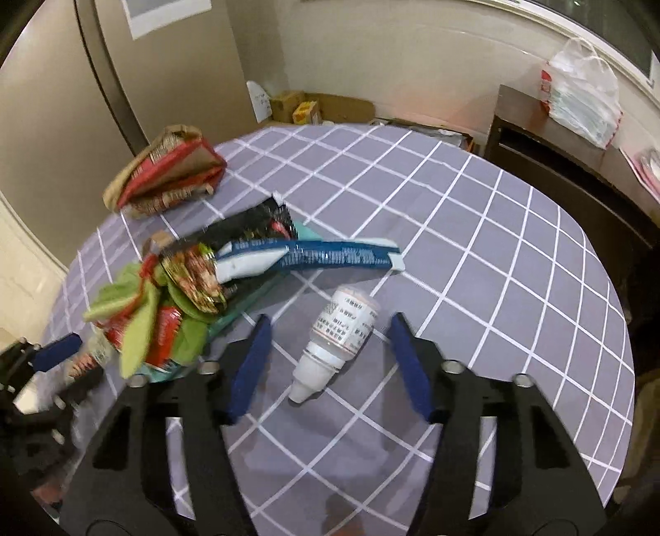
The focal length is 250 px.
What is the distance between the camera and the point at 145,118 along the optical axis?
0.52 metres

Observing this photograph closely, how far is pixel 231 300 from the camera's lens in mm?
124

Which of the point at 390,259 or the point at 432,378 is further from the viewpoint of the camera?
the point at 390,259

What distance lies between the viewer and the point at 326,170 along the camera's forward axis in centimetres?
20.6

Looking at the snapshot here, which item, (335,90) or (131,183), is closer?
(131,183)

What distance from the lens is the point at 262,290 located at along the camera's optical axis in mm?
142

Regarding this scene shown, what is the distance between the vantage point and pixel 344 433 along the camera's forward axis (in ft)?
0.32

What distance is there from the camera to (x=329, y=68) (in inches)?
36.86

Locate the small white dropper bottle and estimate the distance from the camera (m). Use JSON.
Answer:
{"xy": [334, 342], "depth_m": 0.104}

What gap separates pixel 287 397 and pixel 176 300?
7.8cm

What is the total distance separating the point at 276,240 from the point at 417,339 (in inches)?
3.28

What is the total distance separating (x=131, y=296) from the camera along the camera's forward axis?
0.11 metres

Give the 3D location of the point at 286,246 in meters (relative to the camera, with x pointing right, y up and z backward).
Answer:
(-0.023, 0.004, -0.128)

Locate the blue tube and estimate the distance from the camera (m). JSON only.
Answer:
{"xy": [326, 256], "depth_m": 0.131}

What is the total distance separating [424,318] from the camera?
127mm

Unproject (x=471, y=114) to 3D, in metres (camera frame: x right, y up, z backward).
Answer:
(0.525, 0.523, -0.747)

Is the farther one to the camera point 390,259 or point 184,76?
point 184,76

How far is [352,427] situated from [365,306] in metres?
0.06

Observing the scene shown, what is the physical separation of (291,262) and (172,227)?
0.444 ft
